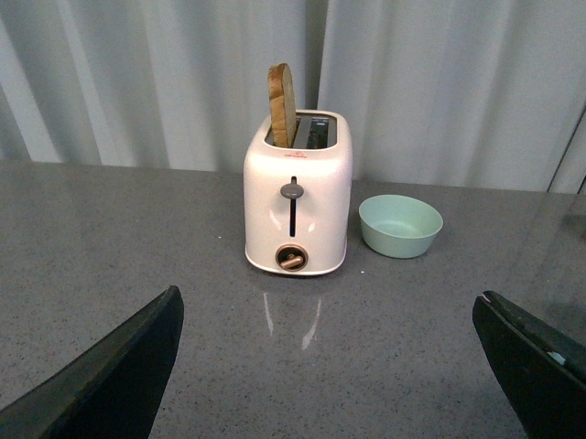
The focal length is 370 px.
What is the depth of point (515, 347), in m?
0.08
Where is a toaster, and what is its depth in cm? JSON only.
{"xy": [298, 185], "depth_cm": 38.3}
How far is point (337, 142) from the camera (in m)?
0.44
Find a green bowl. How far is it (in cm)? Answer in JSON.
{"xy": [401, 226], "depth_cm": 58.7}
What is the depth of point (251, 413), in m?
0.32
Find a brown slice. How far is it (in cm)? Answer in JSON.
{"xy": [281, 96], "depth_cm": 43.0}
